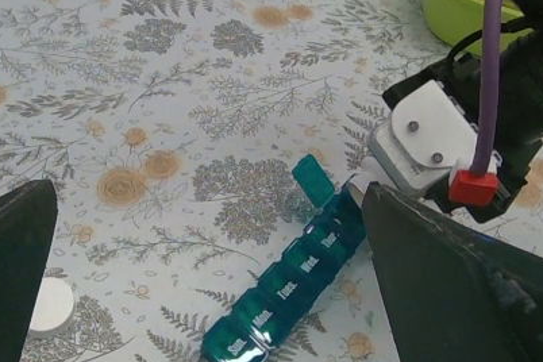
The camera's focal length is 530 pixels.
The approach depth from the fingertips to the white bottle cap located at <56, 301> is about 0.060 m.
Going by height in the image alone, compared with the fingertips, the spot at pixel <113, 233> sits lower.
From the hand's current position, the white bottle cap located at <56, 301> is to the left.
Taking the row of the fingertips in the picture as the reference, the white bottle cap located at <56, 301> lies below it.
